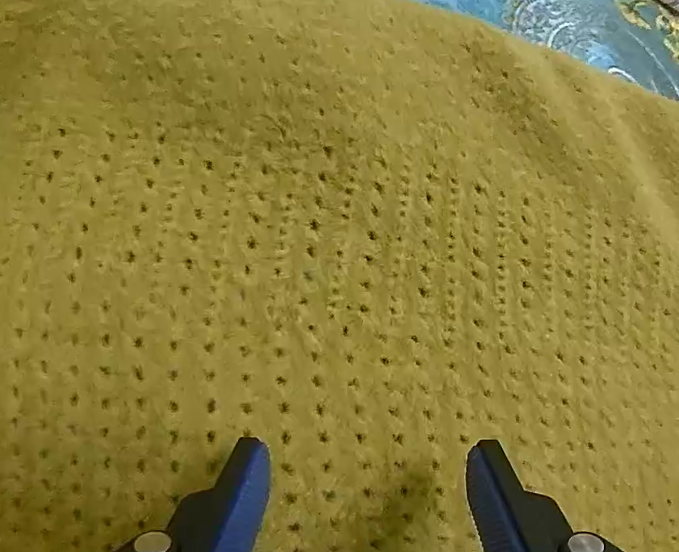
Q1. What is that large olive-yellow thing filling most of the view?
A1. It is a soft piece of knitted fabric, possibly a sweater.

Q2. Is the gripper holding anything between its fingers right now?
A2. No, its fingers are open and empty

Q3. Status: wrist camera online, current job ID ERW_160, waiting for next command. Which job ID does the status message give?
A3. The current job ID is ERW_160.

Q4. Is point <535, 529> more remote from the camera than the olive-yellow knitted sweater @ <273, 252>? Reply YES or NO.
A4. NO

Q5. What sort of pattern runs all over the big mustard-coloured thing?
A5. Rows of small holes

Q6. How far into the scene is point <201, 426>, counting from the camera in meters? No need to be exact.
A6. 0.12 m

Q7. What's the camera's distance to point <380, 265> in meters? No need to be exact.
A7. 0.14 m

